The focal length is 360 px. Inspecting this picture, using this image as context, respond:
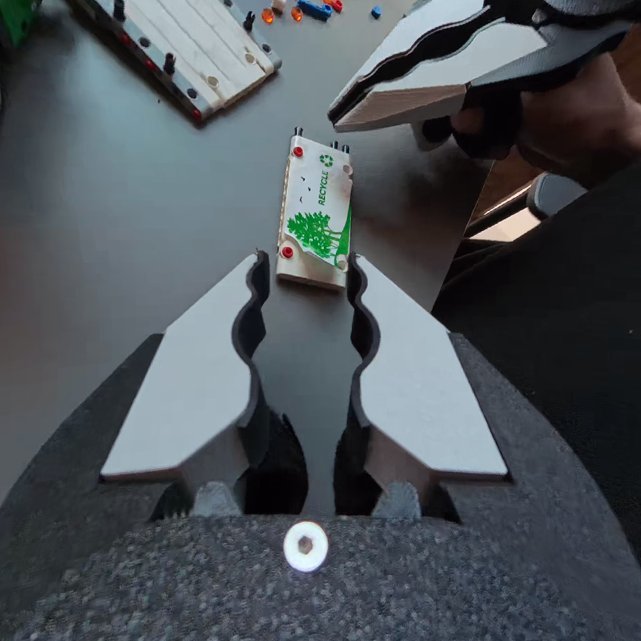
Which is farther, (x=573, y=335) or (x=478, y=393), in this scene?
(x=573, y=335)

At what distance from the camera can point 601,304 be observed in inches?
6.91

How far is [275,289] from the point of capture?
186 mm

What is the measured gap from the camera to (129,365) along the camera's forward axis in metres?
0.08

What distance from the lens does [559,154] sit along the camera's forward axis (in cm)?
23.7

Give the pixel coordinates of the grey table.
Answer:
(115, 217)

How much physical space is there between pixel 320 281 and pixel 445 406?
0.398 feet

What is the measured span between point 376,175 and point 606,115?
0.14 m

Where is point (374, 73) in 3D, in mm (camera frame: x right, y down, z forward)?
(28, -128, 177)

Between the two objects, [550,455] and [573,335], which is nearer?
[550,455]

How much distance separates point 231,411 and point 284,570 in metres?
0.03

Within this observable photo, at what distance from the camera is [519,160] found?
29.42 inches

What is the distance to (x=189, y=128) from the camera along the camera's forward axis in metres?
0.18

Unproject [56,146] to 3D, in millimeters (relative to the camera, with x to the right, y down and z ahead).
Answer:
(-121, -80, 156)

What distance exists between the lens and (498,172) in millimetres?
791

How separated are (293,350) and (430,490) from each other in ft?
0.40

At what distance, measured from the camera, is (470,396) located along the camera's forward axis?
0.08 meters
